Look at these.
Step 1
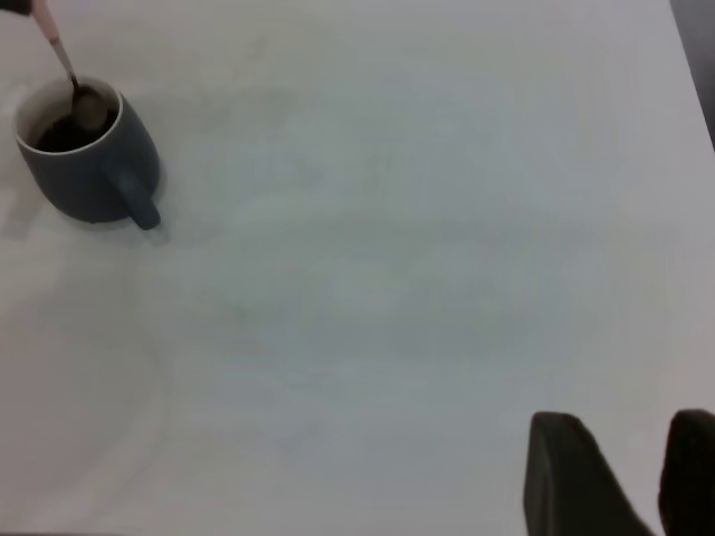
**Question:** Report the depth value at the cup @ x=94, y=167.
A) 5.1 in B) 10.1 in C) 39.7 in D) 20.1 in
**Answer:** D) 20.1 in

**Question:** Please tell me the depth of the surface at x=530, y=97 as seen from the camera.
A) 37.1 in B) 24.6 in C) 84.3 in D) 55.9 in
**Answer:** B) 24.6 in

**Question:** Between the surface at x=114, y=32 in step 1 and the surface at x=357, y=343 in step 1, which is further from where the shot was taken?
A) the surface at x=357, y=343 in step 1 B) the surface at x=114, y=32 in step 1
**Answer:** B) the surface at x=114, y=32 in step 1

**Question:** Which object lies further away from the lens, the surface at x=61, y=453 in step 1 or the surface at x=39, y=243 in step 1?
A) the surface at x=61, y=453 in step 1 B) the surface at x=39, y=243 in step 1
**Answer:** B) the surface at x=39, y=243 in step 1

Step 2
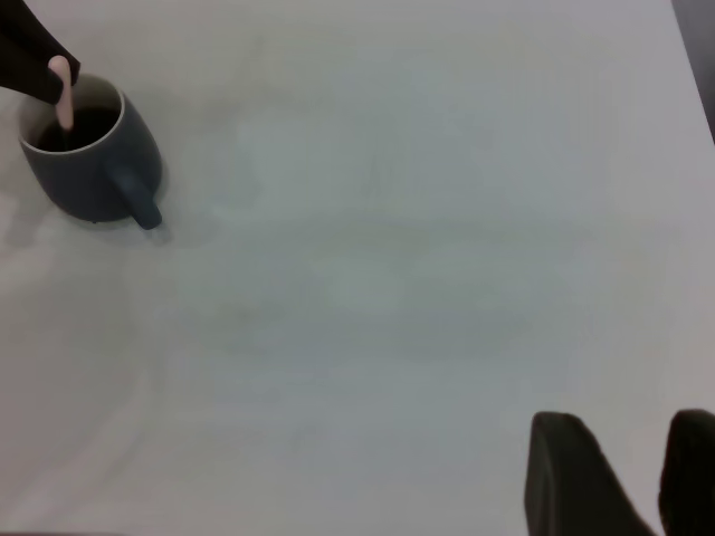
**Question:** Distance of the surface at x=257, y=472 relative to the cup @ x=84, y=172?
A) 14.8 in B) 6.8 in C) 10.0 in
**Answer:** C) 10.0 in

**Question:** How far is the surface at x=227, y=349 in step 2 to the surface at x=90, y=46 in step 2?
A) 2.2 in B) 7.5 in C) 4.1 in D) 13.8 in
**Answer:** D) 13.8 in

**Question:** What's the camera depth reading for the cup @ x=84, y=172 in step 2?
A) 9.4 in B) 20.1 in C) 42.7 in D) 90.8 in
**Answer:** B) 20.1 in

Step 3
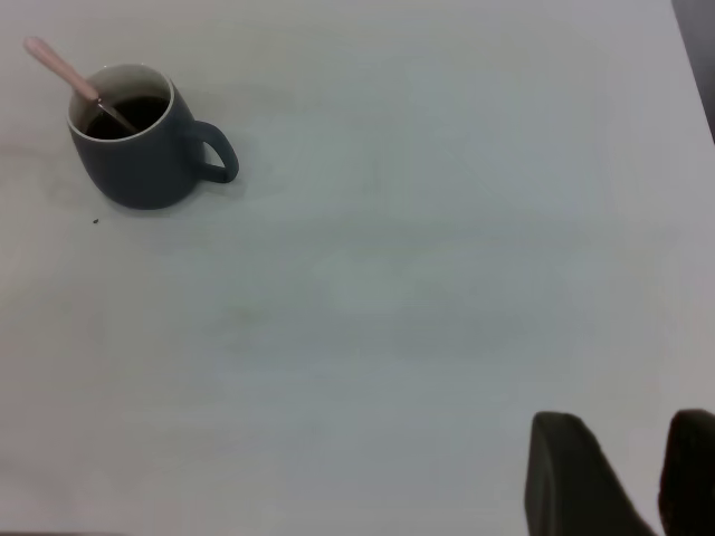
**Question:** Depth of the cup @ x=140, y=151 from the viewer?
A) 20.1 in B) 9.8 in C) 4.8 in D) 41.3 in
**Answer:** A) 20.1 in

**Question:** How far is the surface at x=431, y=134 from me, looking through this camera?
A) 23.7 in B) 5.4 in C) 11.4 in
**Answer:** A) 23.7 in

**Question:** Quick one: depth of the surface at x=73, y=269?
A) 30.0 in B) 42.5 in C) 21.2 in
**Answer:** C) 21.2 in

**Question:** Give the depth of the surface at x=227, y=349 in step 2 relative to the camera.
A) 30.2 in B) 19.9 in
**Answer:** B) 19.9 in

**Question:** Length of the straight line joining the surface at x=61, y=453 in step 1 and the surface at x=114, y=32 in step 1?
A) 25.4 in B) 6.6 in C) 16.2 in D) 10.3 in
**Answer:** C) 16.2 in

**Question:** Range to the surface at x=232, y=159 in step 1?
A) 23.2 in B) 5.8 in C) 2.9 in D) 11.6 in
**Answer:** A) 23.2 in

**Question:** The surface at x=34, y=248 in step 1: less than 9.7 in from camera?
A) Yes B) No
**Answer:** B) No

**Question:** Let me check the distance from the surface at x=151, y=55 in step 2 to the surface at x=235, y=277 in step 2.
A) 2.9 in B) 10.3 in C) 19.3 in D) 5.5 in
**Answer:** B) 10.3 in

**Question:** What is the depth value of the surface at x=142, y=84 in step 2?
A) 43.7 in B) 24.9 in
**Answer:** B) 24.9 in

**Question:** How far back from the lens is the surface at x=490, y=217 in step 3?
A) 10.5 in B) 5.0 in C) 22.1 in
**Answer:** C) 22.1 in

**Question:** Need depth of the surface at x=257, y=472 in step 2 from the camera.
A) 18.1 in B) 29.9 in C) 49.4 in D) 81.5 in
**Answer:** A) 18.1 in

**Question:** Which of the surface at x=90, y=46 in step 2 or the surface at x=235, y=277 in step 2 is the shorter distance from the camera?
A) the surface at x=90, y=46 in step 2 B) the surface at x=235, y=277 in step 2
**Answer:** B) the surface at x=235, y=277 in step 2

